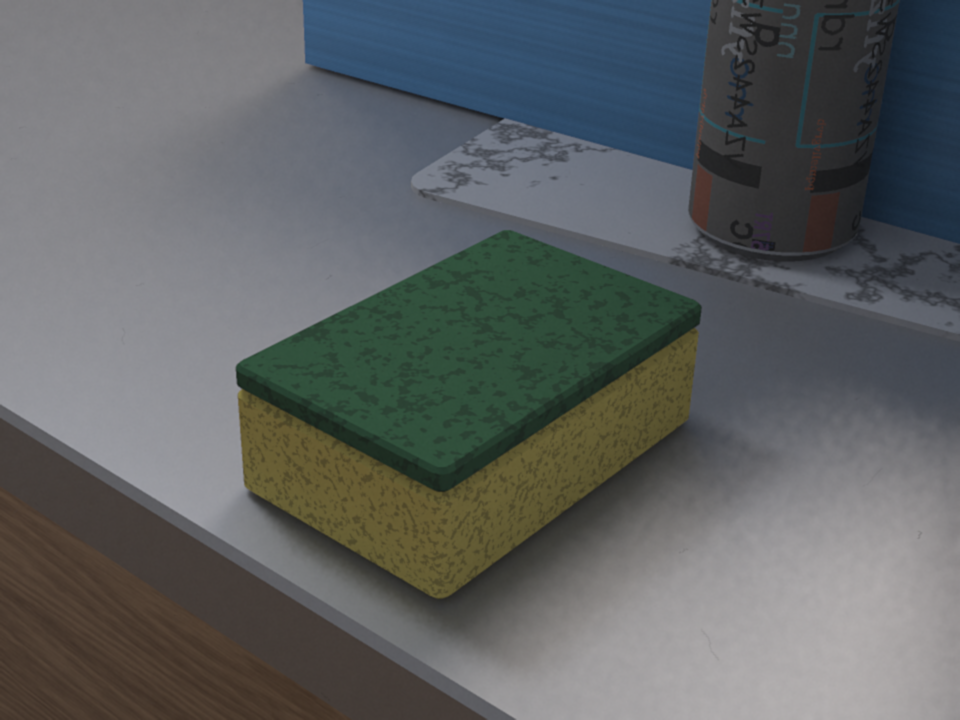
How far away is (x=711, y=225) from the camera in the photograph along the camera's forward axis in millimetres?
433

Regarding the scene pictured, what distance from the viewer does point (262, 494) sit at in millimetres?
321

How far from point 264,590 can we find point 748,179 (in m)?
0.197

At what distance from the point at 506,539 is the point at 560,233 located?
0.541ft

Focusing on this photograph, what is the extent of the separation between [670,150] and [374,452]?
0.240 m

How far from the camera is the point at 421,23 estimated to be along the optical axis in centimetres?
53.2

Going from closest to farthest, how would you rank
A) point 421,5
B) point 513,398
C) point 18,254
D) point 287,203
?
point 513,398
point 18,254
point 287,203
point 421,5

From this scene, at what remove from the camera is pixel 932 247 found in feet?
1.451

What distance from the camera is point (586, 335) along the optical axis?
0.325 metres

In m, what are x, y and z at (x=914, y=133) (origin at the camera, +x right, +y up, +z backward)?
(0.134, 0.070, -0.439)

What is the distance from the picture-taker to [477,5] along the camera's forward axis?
514 mm

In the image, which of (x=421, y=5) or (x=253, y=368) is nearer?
(x=253, y=368)

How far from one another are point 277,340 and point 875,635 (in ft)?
0.582

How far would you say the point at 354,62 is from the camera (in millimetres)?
560

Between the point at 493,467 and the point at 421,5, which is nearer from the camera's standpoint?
the point at 493,467

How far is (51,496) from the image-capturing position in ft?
1.158

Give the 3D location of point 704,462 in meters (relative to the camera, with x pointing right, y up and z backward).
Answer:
(0.054, -0.025, -0.342)

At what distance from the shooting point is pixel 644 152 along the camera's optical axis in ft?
1.636

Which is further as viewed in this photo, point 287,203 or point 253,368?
point 287,203

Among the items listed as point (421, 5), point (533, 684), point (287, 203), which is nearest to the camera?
point (533, 684)

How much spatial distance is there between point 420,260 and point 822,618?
0.600ft

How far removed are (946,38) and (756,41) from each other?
65mm

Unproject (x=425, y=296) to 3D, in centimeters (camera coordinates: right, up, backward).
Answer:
(-1.3, 1.5, -33.9)
